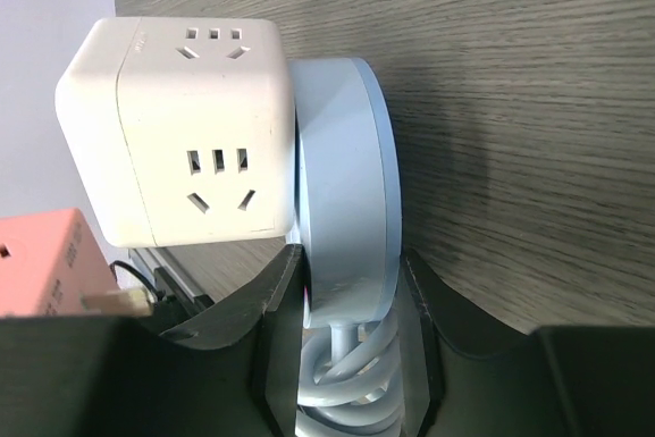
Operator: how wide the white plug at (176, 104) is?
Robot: About 0.06 meters.
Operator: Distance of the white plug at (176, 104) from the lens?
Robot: About 0.11 meters.
